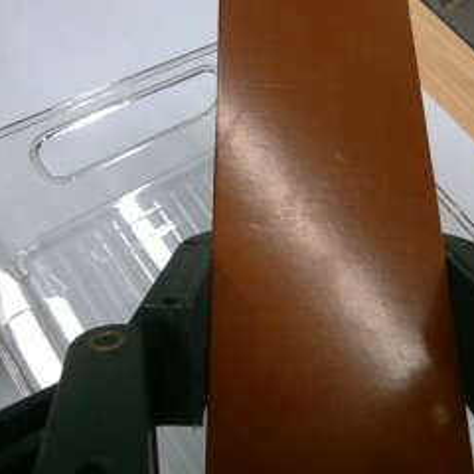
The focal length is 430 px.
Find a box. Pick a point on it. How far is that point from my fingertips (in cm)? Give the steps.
Where the fingertips would meet: at (321, 261), depth ≈ 11.2 cm
Box: at (328, 245), depth ≈ 8.7 cm
Forward = object depth − fingertip depth = 8.7 − 11.2 = -2.5 cm
Right of the fingertips ≈ -0.1 cm
Down from the fingertips ≈ -0.5 cm
Distance = √(forward² + right² + down²) = √((-2.5)² + (-0.1)² + (-0.5)²) = 2.6 cm
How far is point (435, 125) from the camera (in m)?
0.279
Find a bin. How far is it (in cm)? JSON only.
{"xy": [66, 237], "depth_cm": 20.9}
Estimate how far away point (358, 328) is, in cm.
8.3
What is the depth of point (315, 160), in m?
0.092
